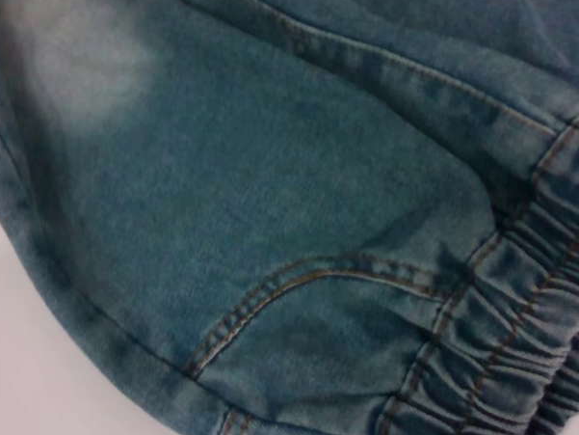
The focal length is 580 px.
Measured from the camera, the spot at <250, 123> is 37 cm away.
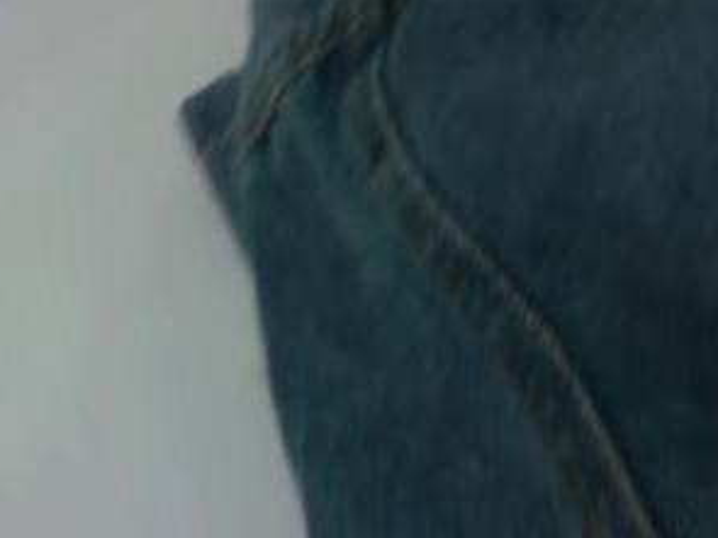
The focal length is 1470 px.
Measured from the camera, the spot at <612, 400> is 24 cm away.
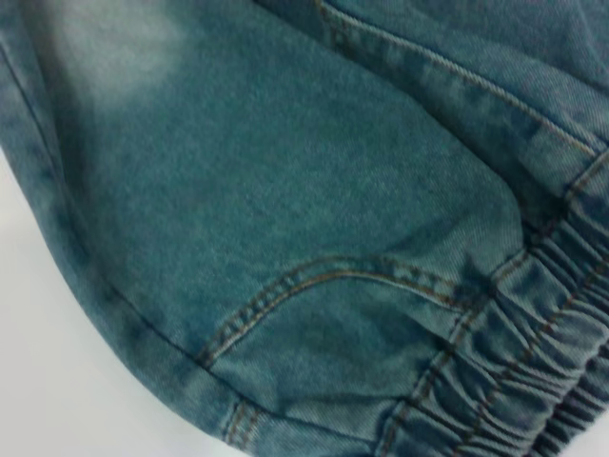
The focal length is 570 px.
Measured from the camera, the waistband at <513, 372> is 29 cm away.
